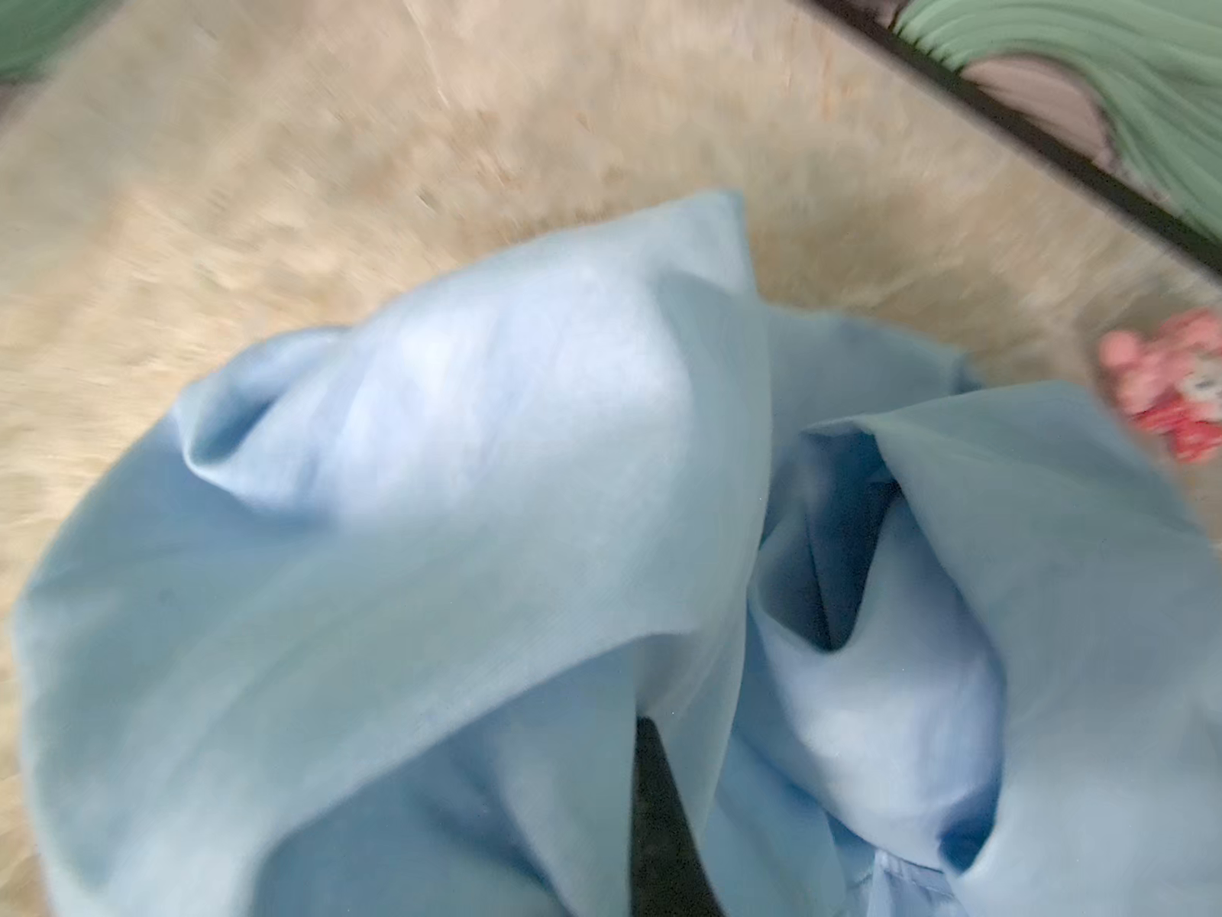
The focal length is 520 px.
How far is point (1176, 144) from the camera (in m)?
0.294
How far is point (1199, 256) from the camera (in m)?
0.305
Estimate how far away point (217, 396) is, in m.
0.110
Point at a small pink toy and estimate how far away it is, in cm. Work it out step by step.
Location: (1174, 380)
Edge pixels: (1164, 322), (1202, 461)
Apparent span = √((1202 − 1164)² + (461 − 322)²) = 144 px
True span ≈ 6.7 cm
Depth = focal length × true span / apparent span = 520 × 6.7 / 144 = 24.2 cm
